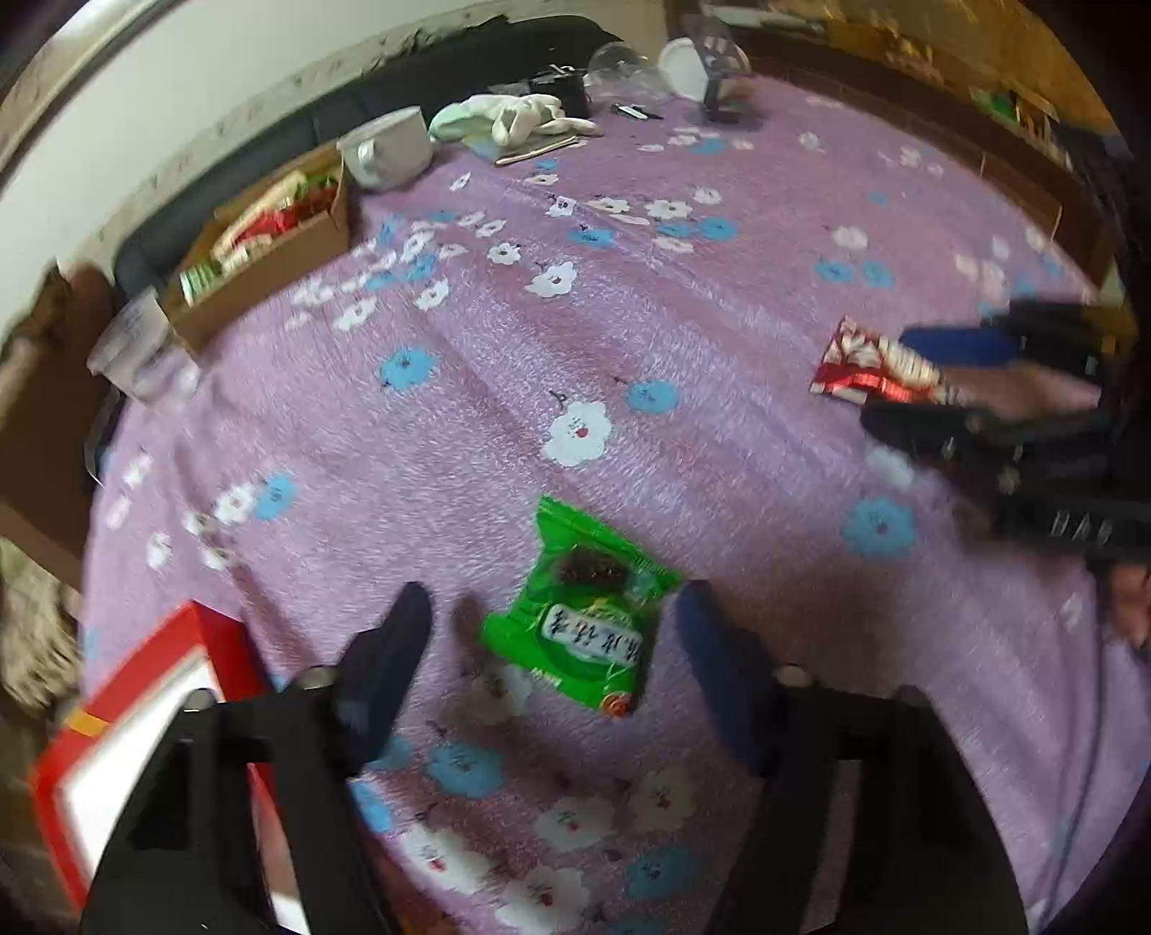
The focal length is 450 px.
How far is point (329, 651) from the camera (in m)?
0.131
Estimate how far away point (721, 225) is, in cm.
21.0
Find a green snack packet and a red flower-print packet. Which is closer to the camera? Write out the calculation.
Green snack packet: at (577, 624), depth ≈ 10.8 cm
Red flower-print packet: at (865, 365), depth ≈ 13.5 cm
Comparison: 10.8 < 13.5
Answer: green snack packet
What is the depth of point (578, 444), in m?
0.155
